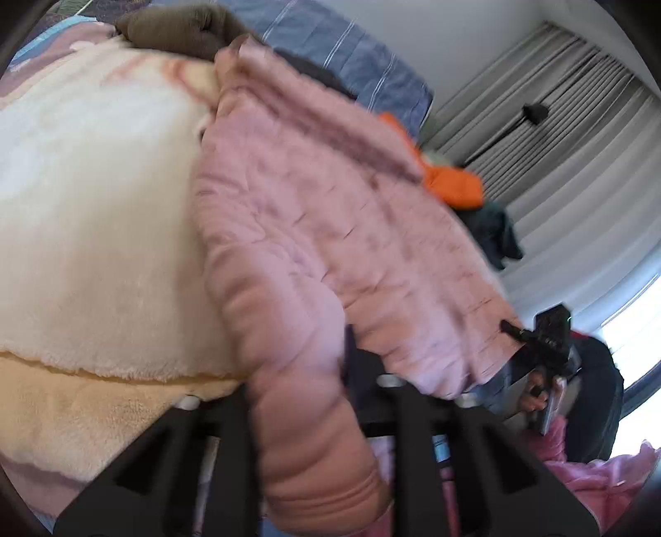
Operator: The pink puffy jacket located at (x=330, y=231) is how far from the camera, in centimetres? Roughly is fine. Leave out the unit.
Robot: 20
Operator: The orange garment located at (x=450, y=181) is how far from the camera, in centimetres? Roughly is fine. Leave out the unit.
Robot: 68
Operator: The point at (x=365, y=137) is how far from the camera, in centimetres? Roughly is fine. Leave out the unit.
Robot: 34
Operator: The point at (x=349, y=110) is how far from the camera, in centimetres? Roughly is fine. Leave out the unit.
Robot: 35
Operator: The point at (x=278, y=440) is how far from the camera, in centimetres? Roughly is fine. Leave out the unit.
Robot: 6
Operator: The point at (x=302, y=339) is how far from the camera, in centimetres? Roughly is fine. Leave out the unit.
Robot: 9
